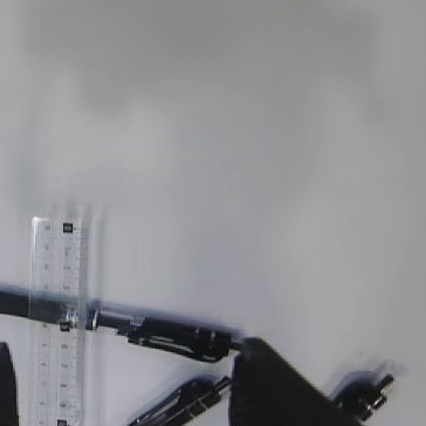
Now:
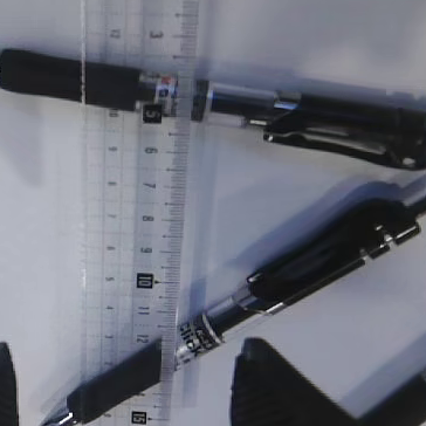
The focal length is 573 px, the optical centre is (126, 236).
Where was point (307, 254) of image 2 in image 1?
[154, 412]
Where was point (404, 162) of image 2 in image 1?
[203, 357]
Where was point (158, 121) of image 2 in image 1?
[68, 330]
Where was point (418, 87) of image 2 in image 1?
[207, 317]
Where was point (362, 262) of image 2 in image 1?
[190, 418]
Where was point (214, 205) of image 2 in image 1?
[104, 379]
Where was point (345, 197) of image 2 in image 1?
[177, 377]
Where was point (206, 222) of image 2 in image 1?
[99, 390]
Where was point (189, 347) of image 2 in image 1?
out of view
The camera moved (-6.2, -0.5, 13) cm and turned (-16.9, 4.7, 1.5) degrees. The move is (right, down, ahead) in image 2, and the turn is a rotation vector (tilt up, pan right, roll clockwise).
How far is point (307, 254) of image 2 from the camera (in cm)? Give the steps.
Match in image 1: (154, 412)
Lens distortion: small
With the camera's turn undone = (154, 412) rotated by (16.9, -4.7, -1.5) degrees = (109, 237)
Disparity in x = 109 - 307 = -198 px
Pixels from centre = 109 - 126 = -17 px
Depth = (focal length * move right - pixels from centre * move ahead) / disparity = (573 * (-6.2) - (-17) * 13) / (-198) = (-3552.6 - (-221)) / (-198) = -3331.6 / (-198) = 16.8 cm
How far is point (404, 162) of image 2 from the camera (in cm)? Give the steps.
Match in image 1: (203, 357)
Lens distortion: small
With the camera's turn undone = (203, 357) rotated by (16.9, -4.7, -1.5) degrees = (155, 184)
Disparity in x = 155 - 404 = -249 px
Pixels from centre = 155 - 126 = 29 px
Depth = (focal length * move right - pixels from centre * move ahead) / disparity = (573 * (-6.2) - 29 * 13) / (-249) = (-3552.6 - 377) / (-249) = -3929.6 / (-249) = 15.8 cm
